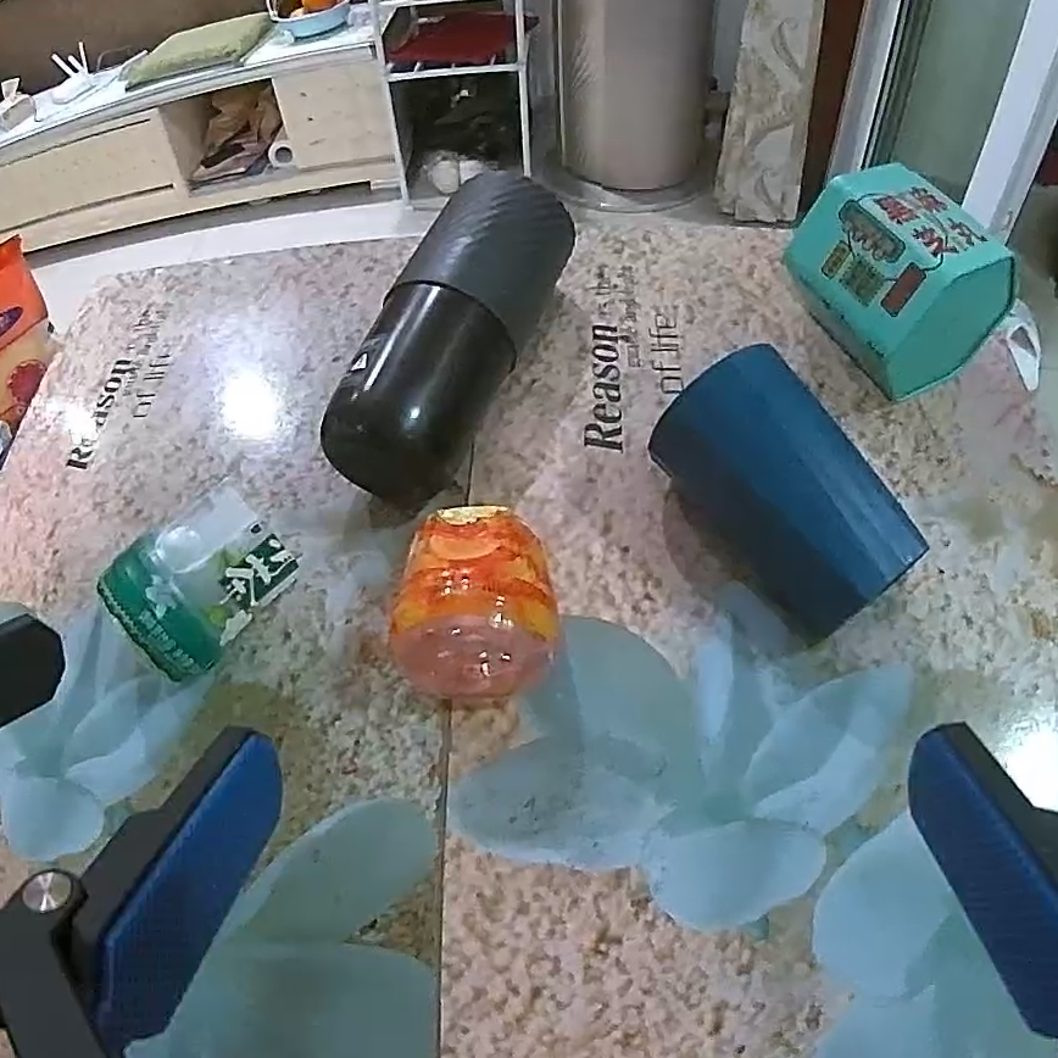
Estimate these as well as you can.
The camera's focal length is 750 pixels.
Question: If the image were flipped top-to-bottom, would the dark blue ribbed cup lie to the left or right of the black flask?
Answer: Right

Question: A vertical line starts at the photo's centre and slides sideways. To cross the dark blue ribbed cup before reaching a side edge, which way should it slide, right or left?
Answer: Right

